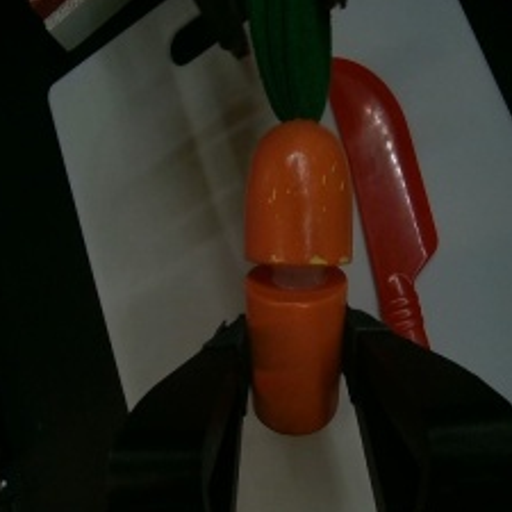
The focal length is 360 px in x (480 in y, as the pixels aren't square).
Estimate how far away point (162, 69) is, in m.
0.26
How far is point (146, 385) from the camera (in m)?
0.23
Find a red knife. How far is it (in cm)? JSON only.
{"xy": [394, 205], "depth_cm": 20.8}
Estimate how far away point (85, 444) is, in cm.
23.3
